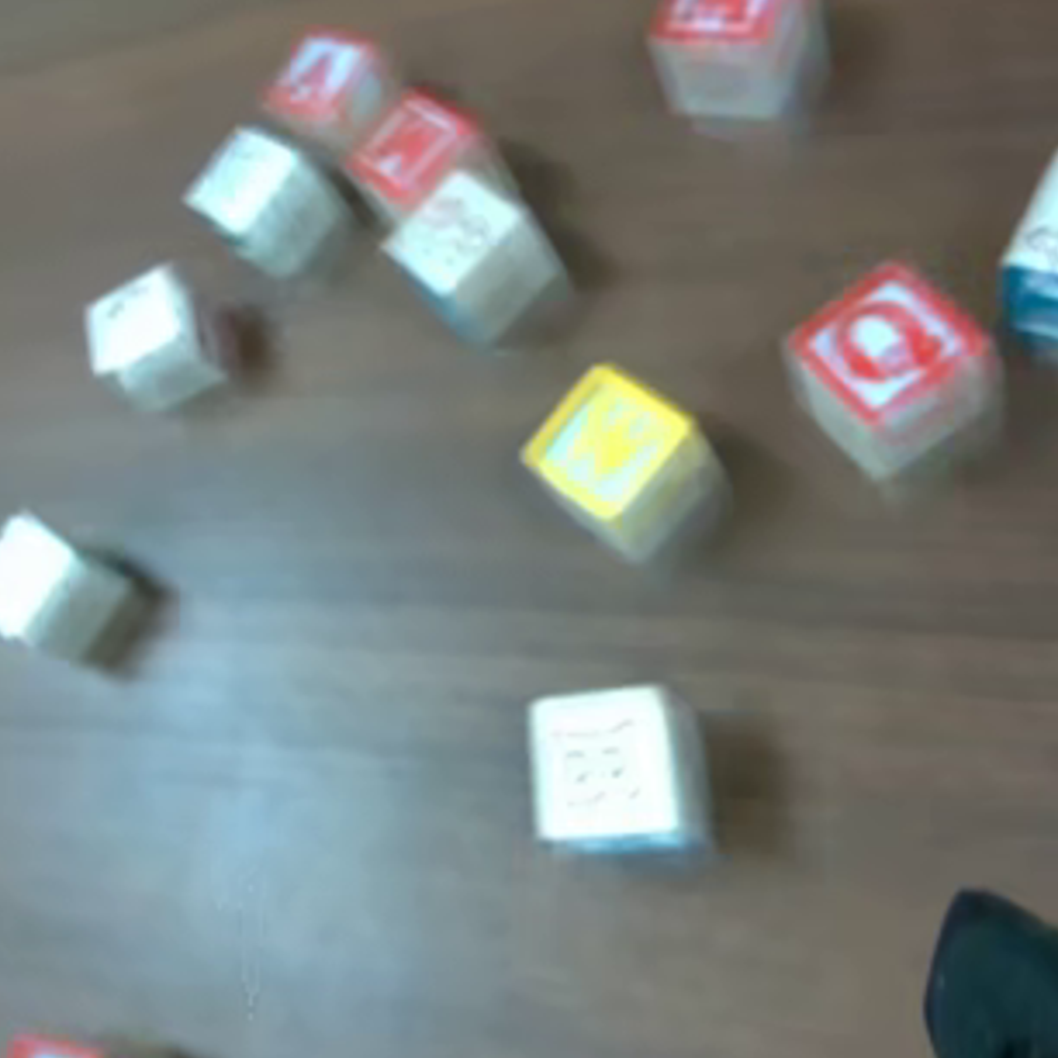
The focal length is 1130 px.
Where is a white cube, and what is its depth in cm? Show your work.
Position in the image: (620, 765)
Edge pixels: (615, 691), (624, 853)
Size in pixels = √((624 − 615)² + (853 − 691)²) = 162 px
Physical size ≈ 3.3 cm
Depth = focal length × physical size ÷ size in pixels = 1130 × 3.3 ÷ 162 = 23.0 cm
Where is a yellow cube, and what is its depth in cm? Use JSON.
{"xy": [620, 454], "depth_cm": 25.5}
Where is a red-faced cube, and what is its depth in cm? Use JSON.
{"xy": [897, 364], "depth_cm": 23.6}
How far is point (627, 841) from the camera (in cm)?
23.3
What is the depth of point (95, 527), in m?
0.363
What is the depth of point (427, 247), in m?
0.303
